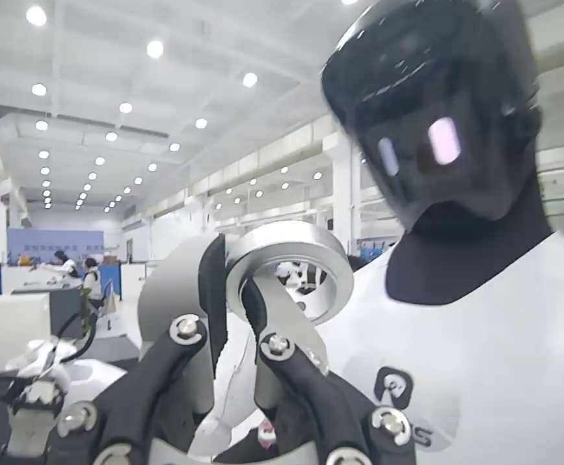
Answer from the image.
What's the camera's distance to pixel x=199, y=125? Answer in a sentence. From the lens, pixel x=199, y=125 is about 691.9 cm away.
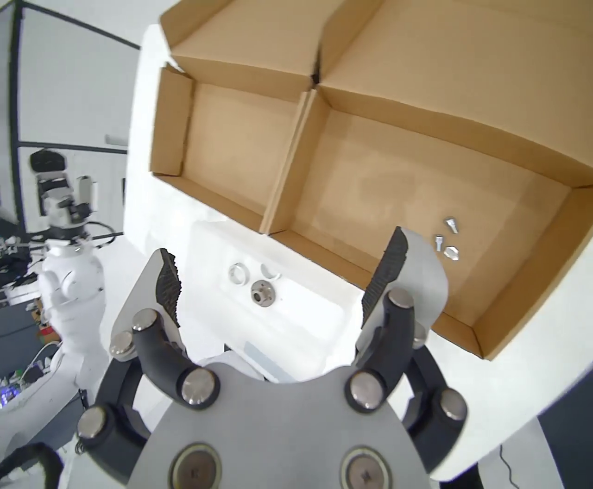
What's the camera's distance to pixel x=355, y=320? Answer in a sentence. From the lens, pixel x=355, y=320 is about 36.8 cm away.
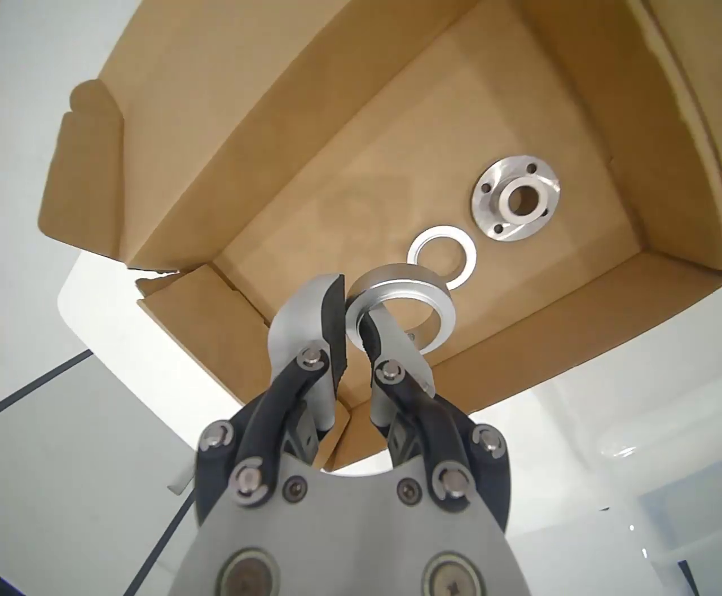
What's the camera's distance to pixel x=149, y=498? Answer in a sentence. From the lens, pixel x=149, y=498 is about 47.9 cm away.
